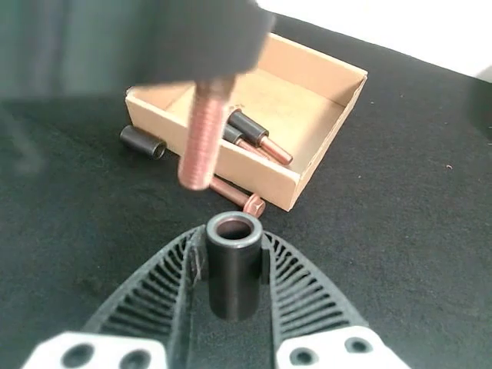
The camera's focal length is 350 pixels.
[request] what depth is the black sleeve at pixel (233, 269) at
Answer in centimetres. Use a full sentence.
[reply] Relative to the camera, the black sleeve at pixel (233, 269) sits at a depth of 11.8 cm.
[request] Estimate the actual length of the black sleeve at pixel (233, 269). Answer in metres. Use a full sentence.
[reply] In the real world, the longest dimension of the black sleeve at pixel (233, 269) is about 0.041 m.
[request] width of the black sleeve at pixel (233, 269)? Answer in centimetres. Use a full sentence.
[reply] For the black sleeve at pixel (233, 269), the width is 1.8 cm.
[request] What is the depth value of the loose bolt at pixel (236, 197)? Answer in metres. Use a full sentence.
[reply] In camera coordinates, the loose bolt at pixel (236, 197) has a depth of 0.265 m.
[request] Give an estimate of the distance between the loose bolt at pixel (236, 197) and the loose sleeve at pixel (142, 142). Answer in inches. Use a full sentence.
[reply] The vector from the loose bolt at pixel (236, 197) to the loose sleeve at pixel (142, 142) has a length of 3.6 in.
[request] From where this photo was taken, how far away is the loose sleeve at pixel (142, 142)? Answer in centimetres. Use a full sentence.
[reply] The camera is separated from the loose sleeve at pixel (142, 142) by 28.3 cm.
